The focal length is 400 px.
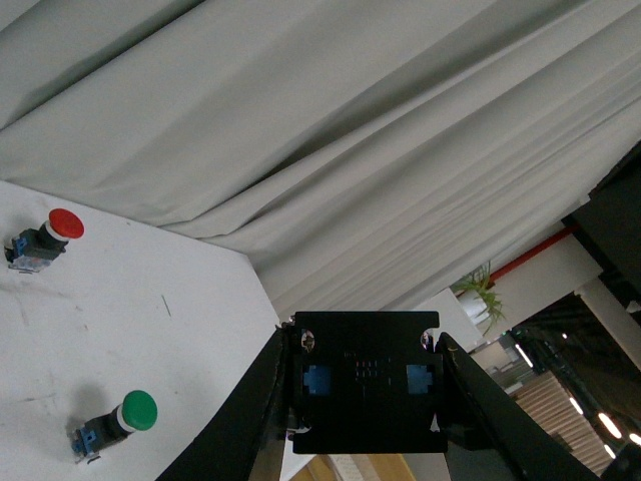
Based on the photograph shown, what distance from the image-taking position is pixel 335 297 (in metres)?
1.395

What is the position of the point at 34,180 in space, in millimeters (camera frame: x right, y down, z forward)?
(-354, -81, 490)

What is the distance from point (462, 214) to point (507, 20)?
0.712 metres

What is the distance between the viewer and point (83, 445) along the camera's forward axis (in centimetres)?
36.3

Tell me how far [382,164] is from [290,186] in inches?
7.31

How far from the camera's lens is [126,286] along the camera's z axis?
0.565 meters

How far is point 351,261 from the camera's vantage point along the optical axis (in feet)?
3.851

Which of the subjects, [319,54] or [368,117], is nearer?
[319,54]

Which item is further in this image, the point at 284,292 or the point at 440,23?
the point at 284,292

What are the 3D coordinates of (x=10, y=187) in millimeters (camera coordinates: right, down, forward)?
(-374, -70, 477)

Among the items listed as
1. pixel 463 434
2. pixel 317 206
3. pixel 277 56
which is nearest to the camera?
pixel 463 434

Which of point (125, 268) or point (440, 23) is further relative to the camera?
point (125, 268)

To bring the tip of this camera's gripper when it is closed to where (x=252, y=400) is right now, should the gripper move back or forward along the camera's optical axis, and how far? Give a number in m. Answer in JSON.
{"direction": "back", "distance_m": 0.029}

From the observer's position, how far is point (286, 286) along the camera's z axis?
106.8cm

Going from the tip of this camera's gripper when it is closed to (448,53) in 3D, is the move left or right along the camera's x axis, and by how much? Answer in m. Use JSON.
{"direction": "right", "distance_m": 0.191}

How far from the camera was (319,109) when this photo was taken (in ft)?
1.955

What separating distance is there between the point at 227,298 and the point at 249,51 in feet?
1.650

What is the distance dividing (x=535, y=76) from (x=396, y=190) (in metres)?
0.365

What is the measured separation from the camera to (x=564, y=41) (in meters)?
0.687

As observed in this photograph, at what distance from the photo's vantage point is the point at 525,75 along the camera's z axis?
2.348 ft

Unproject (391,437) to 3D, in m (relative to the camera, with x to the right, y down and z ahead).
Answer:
(0.015, 0.040, 0.083)

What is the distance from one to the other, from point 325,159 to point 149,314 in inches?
15.00

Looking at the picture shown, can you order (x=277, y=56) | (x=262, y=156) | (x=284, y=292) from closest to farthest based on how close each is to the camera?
(x=277, y=56)
(x=262, y=156)
(x=284, y=292)

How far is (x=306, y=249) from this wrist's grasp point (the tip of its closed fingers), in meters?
0.932

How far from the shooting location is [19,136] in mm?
416

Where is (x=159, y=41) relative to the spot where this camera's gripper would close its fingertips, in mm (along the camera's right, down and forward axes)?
(-165, -219, 282)

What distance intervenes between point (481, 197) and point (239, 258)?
2.400 ft
